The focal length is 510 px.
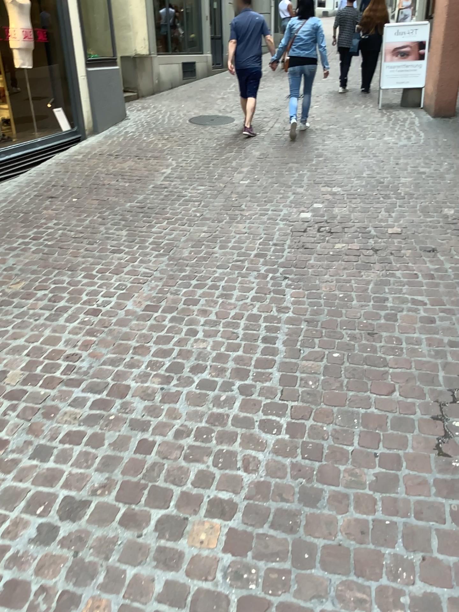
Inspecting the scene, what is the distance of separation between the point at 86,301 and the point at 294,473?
1779mm

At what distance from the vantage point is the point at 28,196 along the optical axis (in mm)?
4992

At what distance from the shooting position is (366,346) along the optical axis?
2592 millimetres

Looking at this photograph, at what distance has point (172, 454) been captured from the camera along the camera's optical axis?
6.60ft

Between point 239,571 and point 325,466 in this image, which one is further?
point 325,466

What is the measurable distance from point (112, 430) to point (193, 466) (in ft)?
1.37

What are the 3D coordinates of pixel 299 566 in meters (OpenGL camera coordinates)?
(0.22, -0.83, -1.58)

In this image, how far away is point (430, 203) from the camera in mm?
4348

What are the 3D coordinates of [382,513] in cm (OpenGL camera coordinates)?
(52, -73, -173)

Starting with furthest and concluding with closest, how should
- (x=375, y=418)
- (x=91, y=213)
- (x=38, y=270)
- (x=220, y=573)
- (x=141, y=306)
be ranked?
(x=91, y=213) → (x=38, y=270) → (x=141, y=306) → (x=375, y=418) → (x=220, y=573)

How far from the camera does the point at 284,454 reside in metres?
1.99

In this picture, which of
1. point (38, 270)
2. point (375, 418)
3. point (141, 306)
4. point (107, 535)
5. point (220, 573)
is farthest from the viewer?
point (38, 270)

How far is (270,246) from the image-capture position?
147 inches

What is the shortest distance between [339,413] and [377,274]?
1357 millimetres

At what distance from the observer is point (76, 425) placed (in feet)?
7.18

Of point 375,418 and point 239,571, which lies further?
point 375,418

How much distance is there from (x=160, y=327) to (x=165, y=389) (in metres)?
0.55

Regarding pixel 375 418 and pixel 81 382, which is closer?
pixel 375 418

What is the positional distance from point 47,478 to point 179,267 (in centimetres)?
183

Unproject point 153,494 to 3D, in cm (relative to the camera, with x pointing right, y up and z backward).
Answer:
(-27, -71, -184)

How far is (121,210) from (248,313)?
2.12 m

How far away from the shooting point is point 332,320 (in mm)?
2826

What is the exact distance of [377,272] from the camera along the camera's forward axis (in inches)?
130
